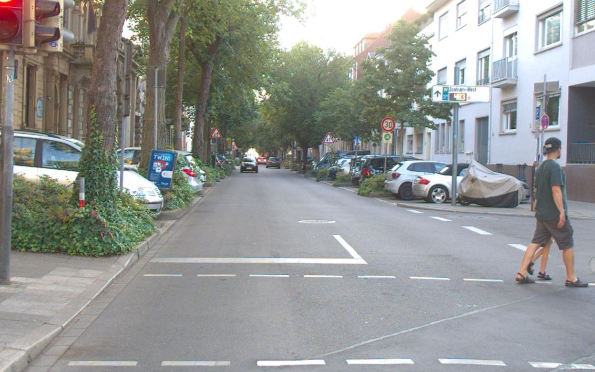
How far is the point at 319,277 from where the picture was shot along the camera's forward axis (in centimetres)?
967

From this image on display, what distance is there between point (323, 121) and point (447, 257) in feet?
139

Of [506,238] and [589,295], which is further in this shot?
[506,238]

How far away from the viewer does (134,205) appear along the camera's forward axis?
13.2m

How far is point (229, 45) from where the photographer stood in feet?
121

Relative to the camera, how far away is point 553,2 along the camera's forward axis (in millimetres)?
29674

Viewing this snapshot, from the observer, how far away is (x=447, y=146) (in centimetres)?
4587

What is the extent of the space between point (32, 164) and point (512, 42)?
975 inches

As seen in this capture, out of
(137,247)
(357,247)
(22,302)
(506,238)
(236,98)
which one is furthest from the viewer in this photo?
(236,98)

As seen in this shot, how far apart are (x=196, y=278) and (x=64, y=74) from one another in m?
24.7

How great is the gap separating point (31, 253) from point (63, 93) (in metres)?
23.8

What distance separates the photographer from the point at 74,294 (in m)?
8.17

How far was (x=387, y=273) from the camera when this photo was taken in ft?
33.6

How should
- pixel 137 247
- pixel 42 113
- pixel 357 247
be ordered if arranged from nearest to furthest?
1. pixel 137 247
2. pixel 357 247
3. pixel 42 113

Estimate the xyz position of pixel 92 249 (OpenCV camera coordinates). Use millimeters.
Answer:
(-2837, 841, 10634)

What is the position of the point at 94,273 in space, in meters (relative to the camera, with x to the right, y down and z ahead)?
(-2.49, 1.03, 9.44)

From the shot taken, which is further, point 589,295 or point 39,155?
point 39,155

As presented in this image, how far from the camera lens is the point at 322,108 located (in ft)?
214

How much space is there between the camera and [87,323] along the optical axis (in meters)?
7.04

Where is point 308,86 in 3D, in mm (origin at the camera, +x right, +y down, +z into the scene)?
(909, -8165, 66098)

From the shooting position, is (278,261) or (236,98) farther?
(236,98)

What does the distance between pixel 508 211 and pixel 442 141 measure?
25739 millimetres

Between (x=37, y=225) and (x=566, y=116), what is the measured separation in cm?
2272
